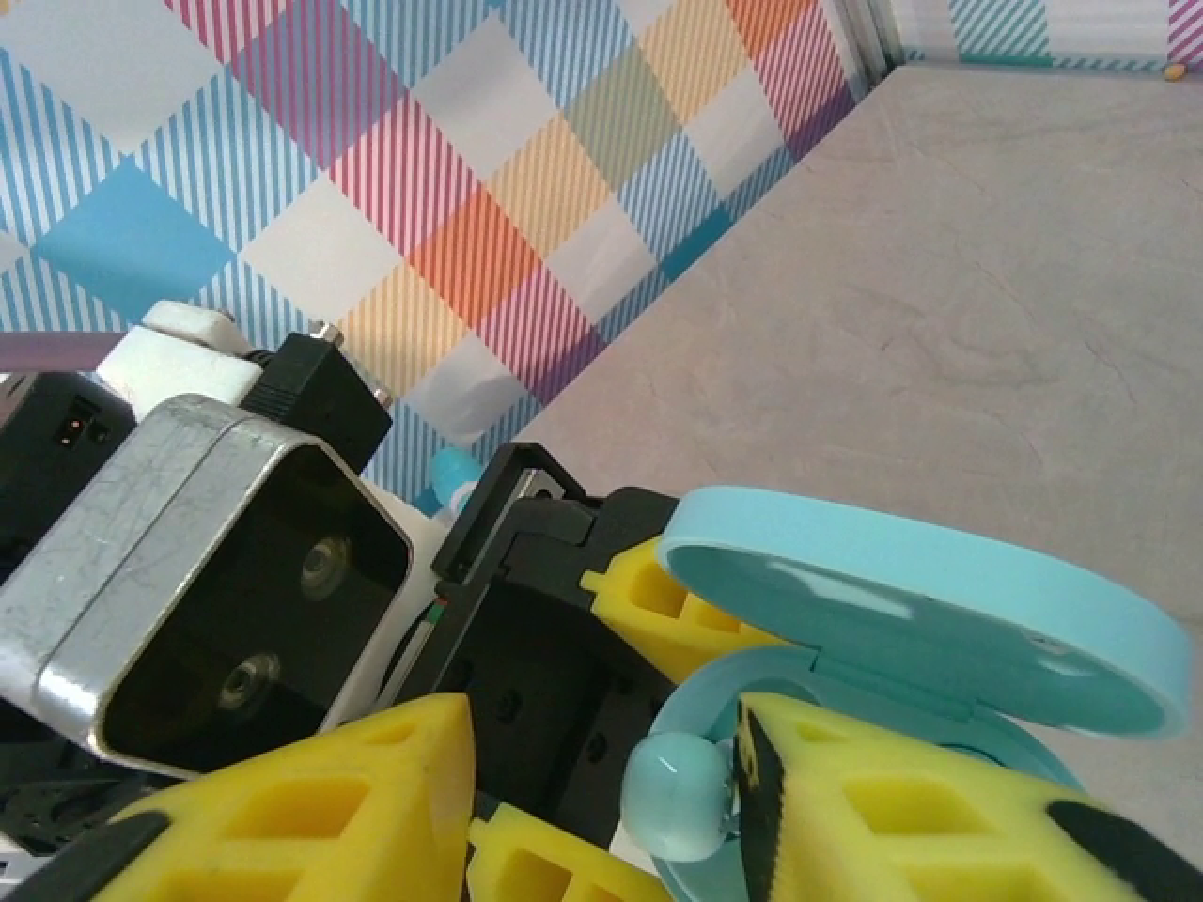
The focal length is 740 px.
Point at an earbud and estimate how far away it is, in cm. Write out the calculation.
Location: (677, 801)
Edges: (670, 861), (683, 734)
Size in pixels = sqrt((683 - 670)^2 + (861 - 734)^2) = 128 px
Real size ≈ 1.6 cm
Distance = focal length * real size / size in pixels = 740 * 1.6 / 128 = 9.2 cm
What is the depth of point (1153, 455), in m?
0.361
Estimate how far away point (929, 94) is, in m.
0.621
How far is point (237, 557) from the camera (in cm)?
8.5
